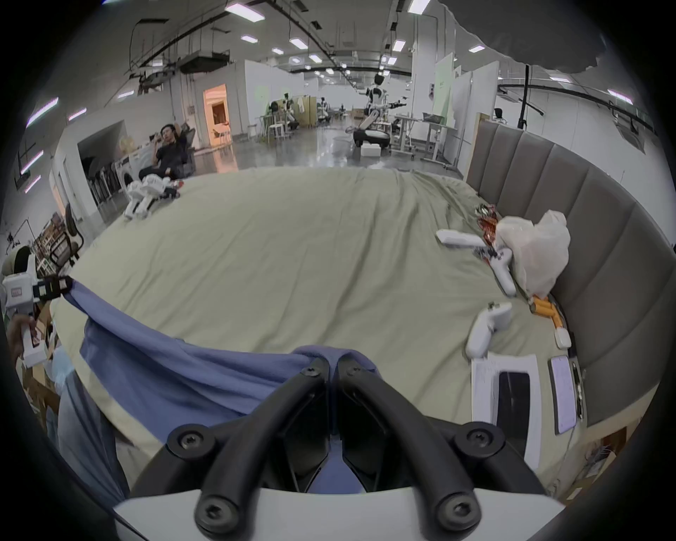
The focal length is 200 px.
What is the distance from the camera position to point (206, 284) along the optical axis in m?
0.353

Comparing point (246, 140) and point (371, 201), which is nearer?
point (371, 201)

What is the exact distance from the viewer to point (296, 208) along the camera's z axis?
1.870ft

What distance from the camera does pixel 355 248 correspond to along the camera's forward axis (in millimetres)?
433

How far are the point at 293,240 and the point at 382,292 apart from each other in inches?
9.36

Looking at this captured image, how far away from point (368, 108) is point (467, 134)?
77.00 inches

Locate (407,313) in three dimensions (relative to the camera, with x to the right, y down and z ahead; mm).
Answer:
(116, 71, 318)

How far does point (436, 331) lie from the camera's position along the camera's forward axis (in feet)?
0.960

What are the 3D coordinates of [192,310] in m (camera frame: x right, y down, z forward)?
(-0.275, 0.073, 0.307)

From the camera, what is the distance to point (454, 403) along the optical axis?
0.208m

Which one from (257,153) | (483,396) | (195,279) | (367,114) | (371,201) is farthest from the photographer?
(257,153)

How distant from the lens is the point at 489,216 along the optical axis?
53.0 cm

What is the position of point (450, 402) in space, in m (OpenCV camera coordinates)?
(0.156, 0.182, 0.209)

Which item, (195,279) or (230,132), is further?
(230,132)

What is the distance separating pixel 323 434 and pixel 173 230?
72.4cm

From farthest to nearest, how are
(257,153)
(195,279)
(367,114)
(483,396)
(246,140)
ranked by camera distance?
(246,140)
(257,153)
(367,114)
(195,279)
(483,396)

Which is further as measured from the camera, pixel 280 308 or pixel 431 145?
pixel 431 145

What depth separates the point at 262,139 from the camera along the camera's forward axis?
4.600 meters

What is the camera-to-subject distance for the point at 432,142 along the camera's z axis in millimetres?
3742

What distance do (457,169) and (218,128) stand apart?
22.701 ft

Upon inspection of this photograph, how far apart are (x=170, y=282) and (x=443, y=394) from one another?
1.850 ft

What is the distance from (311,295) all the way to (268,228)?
0.256 metres

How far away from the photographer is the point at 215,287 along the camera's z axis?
34.8 centimetres
